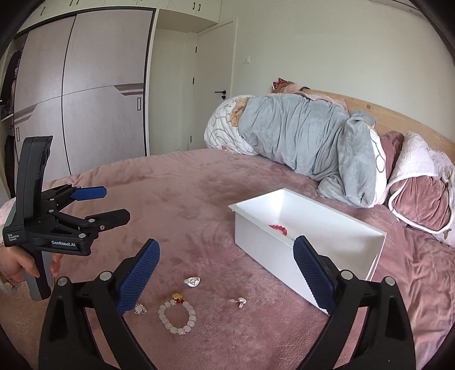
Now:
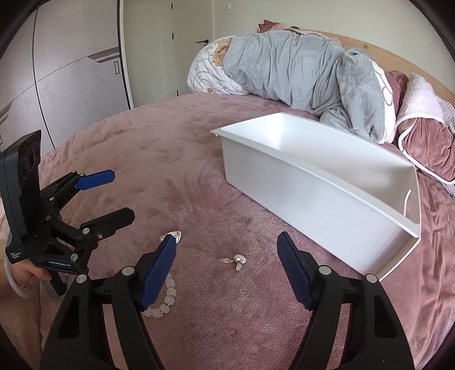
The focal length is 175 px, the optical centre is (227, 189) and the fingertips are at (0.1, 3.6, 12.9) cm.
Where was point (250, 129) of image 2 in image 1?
[257, 205]
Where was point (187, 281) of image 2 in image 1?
[204, 312]
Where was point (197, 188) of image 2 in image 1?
[212, 246]
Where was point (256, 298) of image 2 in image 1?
[251, 326]
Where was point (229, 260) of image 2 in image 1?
[234, 300]
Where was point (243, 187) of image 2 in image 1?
[247, 249]
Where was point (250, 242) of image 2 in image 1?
[249, 290]
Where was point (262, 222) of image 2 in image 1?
[260, 276]
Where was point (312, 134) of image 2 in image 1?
[306, 210]
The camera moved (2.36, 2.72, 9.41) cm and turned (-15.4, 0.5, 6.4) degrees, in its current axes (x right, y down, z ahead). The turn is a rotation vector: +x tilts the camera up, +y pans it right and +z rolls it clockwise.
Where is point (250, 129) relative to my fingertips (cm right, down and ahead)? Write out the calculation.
Same point in image 1: (257, 205)
Lens distortion: too large to triangulate
Depth ≈ 30.1 cm
Right of the camera ≈ 4.3 cm
Down from the camera ≈ -10.8 cm
From the fingertips = (right, down, depth) - fingertips = (4.3, -10.8, 30.1) - (0.1, 3.6, 12.9) = (4.2, -14.4, 17.2) cm
Between the fingers? no
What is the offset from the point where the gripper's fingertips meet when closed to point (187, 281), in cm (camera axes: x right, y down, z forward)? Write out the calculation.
Same point in image 1: (204, 312)
Lens distortion: too large to triangulate
Depth ≈ 16.8 cm
Right of the camera ≈ -4.3 cm
Down from the camera ≈ 10.0 cm
From the fingertips = (right, down, depth) - fingertips = (-4.3, 10.0, 16.8) - (0.1, 3.6, 12.9) = (-4.4, 6.4, 3.9) cm
Between the fingers? no
